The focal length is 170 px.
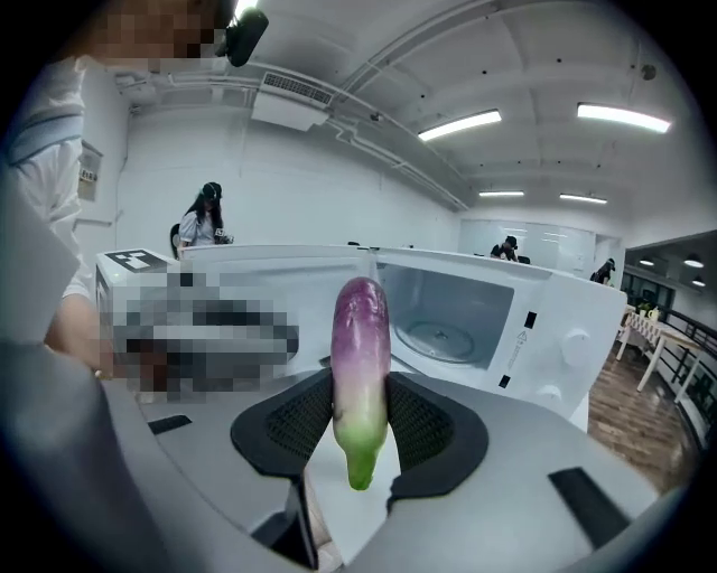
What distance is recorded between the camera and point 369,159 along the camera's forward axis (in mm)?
2855

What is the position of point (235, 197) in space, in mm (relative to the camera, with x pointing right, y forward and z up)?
(-1678, 1844, 1223)

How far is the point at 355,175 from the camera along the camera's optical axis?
2.784 meters

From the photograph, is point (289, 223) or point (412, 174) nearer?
point (289, 223)

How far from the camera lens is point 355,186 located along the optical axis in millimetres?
2842

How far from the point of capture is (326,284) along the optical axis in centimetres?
33.5

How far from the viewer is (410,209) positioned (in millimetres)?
3756

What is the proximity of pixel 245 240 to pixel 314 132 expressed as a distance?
2065 millimetres

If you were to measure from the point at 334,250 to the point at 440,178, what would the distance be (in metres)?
5.062

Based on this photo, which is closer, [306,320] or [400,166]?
[306,320]

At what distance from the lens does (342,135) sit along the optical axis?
2.065 meters

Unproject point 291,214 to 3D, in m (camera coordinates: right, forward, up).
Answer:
(-1.023, 2.357, 1.110)

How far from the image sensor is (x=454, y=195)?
14.217ft

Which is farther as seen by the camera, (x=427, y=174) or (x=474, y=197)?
(x=474, y=197)

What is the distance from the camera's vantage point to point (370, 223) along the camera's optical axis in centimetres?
321.1

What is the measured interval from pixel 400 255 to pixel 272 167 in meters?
2.729

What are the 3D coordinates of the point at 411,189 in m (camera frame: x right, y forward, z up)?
(1.263, 3.651, 2.351)

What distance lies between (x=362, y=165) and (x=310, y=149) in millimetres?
1026

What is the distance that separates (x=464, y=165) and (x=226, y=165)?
541.2 cm

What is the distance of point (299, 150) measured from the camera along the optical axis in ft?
7.011

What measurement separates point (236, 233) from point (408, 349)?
2567 millimetres

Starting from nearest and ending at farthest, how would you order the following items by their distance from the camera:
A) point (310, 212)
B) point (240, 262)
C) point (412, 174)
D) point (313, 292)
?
point (240, 262), point (313, 292), point (310, 212), point (412, 174)

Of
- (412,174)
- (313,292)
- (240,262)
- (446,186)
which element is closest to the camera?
(240,262)
